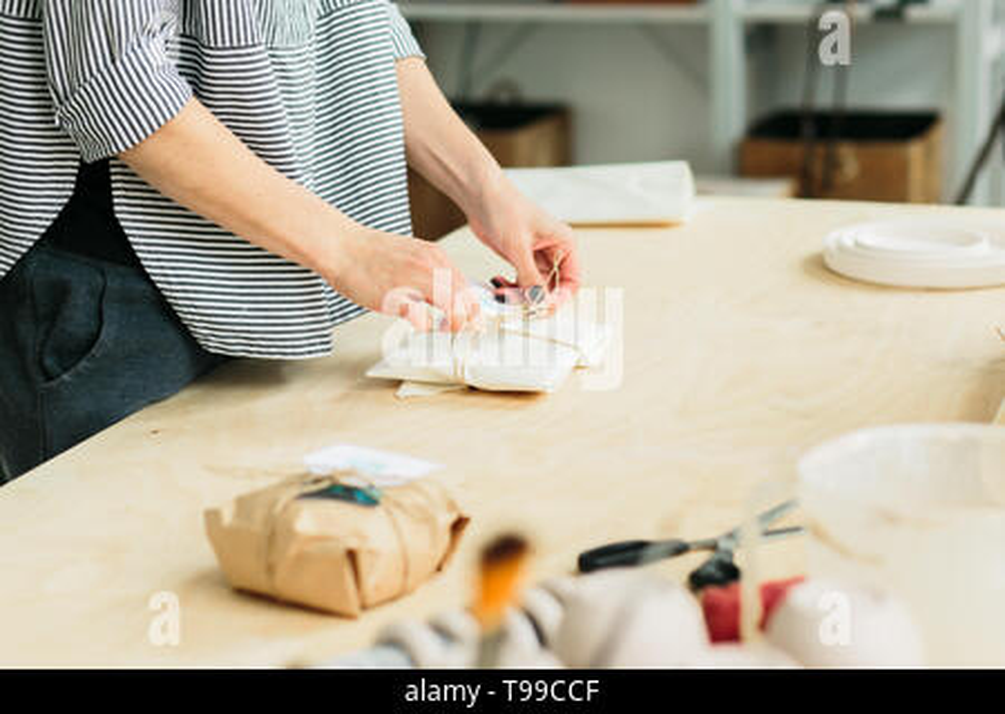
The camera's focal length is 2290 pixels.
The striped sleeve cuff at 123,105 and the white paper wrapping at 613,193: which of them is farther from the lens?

The white paper wrapping

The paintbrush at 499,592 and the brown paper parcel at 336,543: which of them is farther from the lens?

The brown paper parcel

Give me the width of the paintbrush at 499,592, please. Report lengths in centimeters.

2 cm

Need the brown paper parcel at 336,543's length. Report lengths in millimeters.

194 mm

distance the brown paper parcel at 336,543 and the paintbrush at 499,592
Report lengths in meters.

0.52 m

